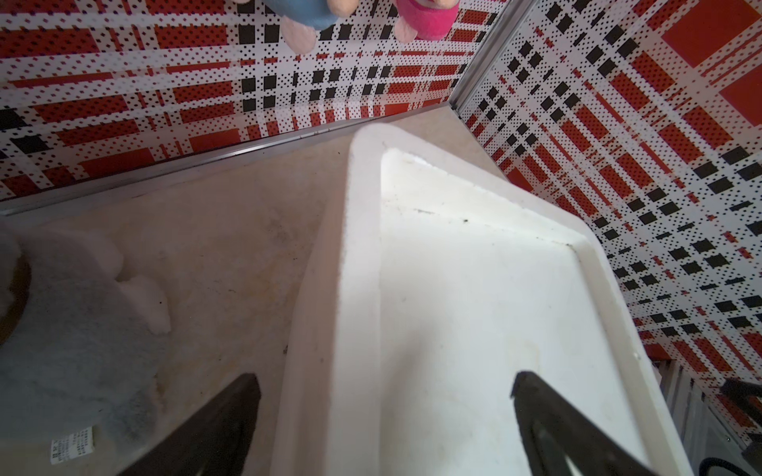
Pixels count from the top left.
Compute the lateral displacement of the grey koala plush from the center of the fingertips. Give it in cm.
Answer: left by 21.2 cm
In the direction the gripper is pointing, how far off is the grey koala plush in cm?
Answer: 7.2 cm
